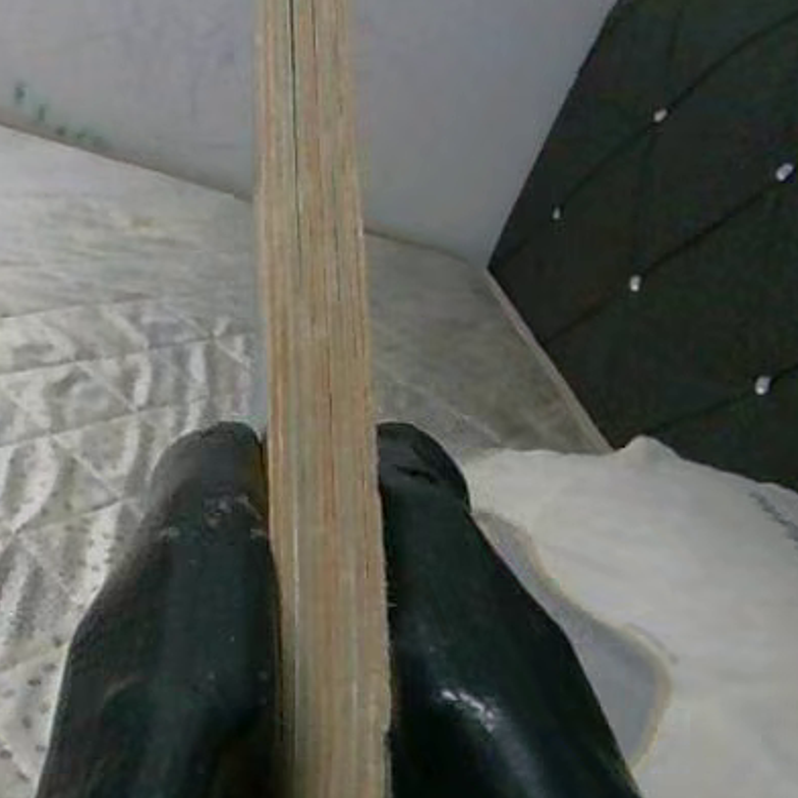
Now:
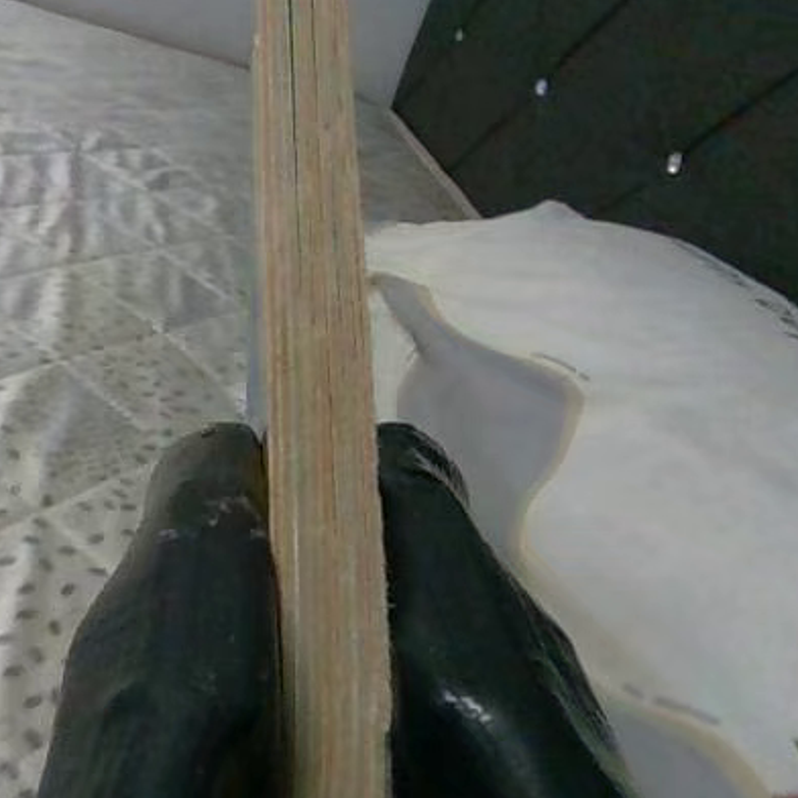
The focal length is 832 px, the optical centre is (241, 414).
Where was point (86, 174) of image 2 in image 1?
[219, 365]
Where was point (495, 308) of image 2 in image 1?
[593, 569]
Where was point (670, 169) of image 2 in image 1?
[759, 390]
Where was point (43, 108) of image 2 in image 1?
[181, 294]
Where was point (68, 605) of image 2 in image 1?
out of view
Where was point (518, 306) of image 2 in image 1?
[613, 570]
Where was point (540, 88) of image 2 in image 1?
[634, 284]
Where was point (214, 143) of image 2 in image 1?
hidden
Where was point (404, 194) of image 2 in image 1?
[502, 371]
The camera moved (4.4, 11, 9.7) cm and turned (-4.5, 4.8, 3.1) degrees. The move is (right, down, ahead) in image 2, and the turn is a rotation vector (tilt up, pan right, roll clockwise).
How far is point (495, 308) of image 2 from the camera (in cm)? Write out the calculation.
Same point in image 1: (593, 569)
Lens distortion: small
Without the rotation = (593, 569) rotated by (4.5, -4.8, -3.1) degrees = (516, 482)
Shift in y = 482 - 308 = 174 px
Pixels from centre = 482 - 414 = 68 px
Depth = (focal length * move down - pixels from centre * move ahead) / shift = (832 * 11 - 68 * 9.7) / 174 = (9152 - 659.6) / 174 = 8492.4 / 174 = 48.8 cm
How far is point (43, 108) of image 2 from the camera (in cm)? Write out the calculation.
Same point in image 1: (181, 294)
Lens distortion: small
Without the rotation = (181, 294) rotated by (4.5, -4.8, -3.1) degrees = (101, 230)
Shift in y = 230 - 108 = 122 px
Pixels from centre = 230 - 414 = -184 px
Depth = (focal length * move down - pixels from centre * move ahead) / shift = (832 * 11 - (-184) * 9.7) / 122 = (9152 - (-1784.8)) / 122 = 10936.8 / 122 = 89.6 cm
